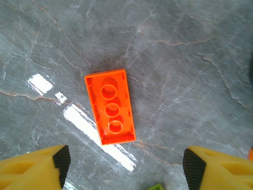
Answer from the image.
Q1. Straight-line distance, point (127, 73) to the long orange brick near (110, 113), in inches?
A1. approximately 1.4 inches

Q2. Which of the two, the long orange brick near (110, 113) or point (148, 168), is further from the camera?
A2. point (148, 168)

Q3. Find the depth of point (127, 73). In inches, please.
A3. approximately 5.2 inches

Q4. camera to point (163, 90) distance pls
In inches, please.
A4. approximately 5.5 inches

Q5. When you look at this picture and think about how far things are from the camera, which would you say is nearer, point (219, 157) or point (168, 61)?
A5. point (219, 157)

Q6. what's the real distance point (116, 155) to point (168, 61)
In inches, please.
A6. approximately 4.1 inches

Q7. Please determine how far apart point (148, 168) and point (163, 90) are. In inches, please.
A7. approximately 3.4 inches

